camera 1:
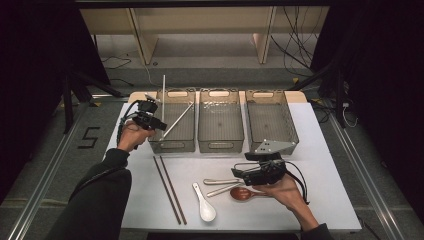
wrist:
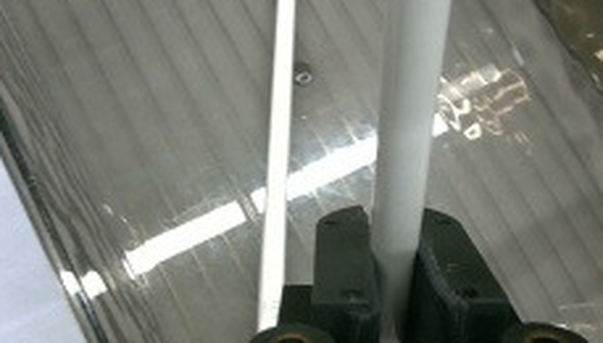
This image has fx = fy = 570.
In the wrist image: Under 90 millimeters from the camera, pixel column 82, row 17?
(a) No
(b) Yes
(a)
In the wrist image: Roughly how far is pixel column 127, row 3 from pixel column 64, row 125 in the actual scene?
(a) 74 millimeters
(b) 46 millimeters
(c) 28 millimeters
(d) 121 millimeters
(b)
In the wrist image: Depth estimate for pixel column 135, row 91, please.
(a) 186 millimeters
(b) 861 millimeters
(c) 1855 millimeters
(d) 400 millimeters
(a)
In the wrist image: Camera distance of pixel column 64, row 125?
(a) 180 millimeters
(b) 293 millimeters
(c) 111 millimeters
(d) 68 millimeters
(a)
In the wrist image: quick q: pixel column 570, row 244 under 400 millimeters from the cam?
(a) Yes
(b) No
(a)
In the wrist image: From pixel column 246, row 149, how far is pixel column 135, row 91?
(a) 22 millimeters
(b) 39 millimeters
(b)
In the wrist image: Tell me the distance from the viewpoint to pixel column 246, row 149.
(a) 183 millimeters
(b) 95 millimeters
(a)
